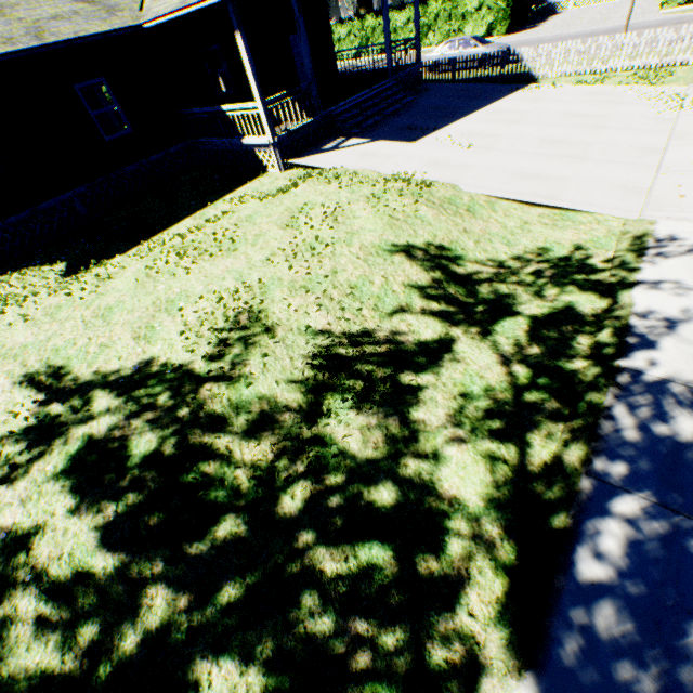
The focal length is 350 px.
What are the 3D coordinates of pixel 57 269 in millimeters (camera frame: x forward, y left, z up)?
(9562, 7964, 2137)

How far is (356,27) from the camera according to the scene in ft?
110

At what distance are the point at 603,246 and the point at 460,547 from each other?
6.41 meters

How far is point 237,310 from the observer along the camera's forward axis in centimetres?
637

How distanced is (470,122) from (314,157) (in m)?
5.69

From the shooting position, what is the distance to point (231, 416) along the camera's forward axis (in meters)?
4.84

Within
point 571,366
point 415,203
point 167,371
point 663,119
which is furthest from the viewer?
point 663,119

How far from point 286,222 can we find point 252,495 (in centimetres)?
637

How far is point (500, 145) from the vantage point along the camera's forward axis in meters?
10.6

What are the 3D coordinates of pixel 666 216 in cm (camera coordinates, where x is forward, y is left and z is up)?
(705, -651, 265)

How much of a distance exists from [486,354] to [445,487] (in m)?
2.27

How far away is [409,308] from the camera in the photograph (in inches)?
241

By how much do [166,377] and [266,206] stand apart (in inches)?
226

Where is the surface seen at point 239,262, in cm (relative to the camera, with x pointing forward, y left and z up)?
(750, 231, 182)

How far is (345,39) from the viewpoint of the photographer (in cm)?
3512

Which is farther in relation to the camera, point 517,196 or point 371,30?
point 371,30

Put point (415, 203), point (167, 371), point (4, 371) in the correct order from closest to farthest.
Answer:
point (167, 371) → point (4, 371) → point (415, 203)

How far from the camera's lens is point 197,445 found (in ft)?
15.2

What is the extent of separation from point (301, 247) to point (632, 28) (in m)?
28.0

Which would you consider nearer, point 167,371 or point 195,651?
point 195,651

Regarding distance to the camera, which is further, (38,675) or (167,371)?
(167,371)

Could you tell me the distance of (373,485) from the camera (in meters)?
4.27

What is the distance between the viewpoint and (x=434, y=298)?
629cm
